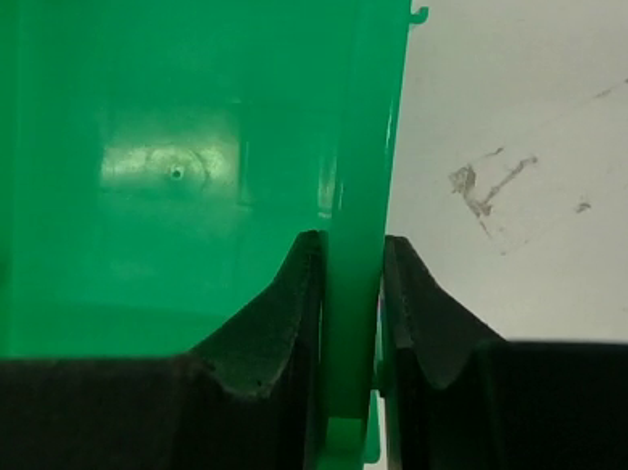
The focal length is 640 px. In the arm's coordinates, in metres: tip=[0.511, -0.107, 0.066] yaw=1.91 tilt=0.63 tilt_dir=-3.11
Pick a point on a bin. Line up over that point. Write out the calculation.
Bin: pixel (158, 82)
Where the gripper would land: (315, 153)
Error right in the image ≈ -0.050 m
Error up in the image ≈ 0.025 m
Image right, in the arm's axes = (cos(yaw), sin(yaw)) = (cos(1.91), sin(1.91)) = (-0.333, 0.943)
Image up, in the arm's axes = (-sin(yaw), cos(yaw)) = (-0.943, -0.333)
Move = error right × image right + error up × image up = -0.050 × (-0.333, 0.943) + 0.025 × (-0.943, -0.333) = (-0.007, -0.055) m
Goal = tip + move = (0.511, -0.107) + (-0.007, -0.055) = (0.504, -0.162) m
Length of the move = √((-0.007)² + (-0.055)²) = 0.055 m
Lined up before moving (within 0.02 m)? 0.055 ≥ 0.02, so no
